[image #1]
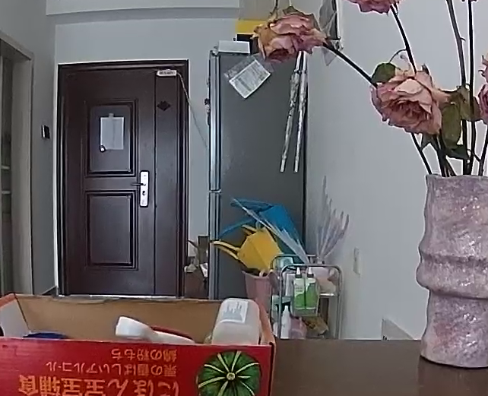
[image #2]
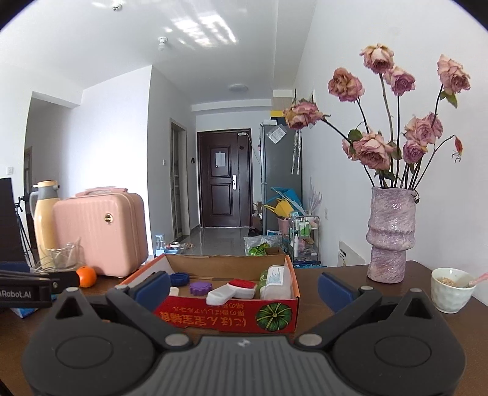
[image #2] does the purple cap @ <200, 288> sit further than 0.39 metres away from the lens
yep

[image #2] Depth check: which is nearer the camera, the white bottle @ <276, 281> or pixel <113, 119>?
the white bottle @ <276, 281>

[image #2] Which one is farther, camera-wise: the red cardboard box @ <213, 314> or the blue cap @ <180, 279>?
the blue cap

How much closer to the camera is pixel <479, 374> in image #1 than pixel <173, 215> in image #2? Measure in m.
3.07 metres

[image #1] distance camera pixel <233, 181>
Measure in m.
3.30 metres

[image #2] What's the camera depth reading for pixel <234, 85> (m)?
3.46 metres

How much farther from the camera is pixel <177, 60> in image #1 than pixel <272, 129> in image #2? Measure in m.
2.03 metres

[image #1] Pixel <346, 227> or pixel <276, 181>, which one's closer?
pixel <346, 227>

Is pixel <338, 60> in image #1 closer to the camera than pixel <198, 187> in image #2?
yep

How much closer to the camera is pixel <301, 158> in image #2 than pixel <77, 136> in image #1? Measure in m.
1.97 metres

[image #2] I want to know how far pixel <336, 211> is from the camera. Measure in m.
1.58 metres

